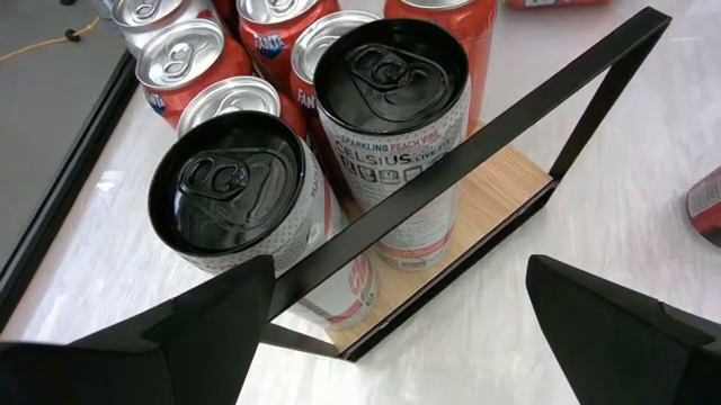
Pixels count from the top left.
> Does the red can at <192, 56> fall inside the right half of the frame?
No.
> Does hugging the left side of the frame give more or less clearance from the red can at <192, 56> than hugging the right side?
Less.
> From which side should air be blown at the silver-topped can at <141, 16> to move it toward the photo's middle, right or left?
Left.
